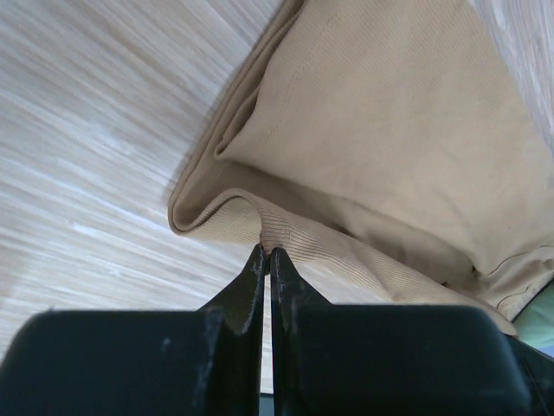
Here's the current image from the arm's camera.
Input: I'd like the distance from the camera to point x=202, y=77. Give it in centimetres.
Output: Around 15.1cm.
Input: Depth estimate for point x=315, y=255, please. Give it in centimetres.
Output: Around 19.1cm.
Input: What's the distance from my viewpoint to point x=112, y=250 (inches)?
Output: Around 7.4in.
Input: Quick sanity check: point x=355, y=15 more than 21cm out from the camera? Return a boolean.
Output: False
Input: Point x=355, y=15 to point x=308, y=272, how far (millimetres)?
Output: Around 177mm.
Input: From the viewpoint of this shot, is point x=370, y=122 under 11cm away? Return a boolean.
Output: False
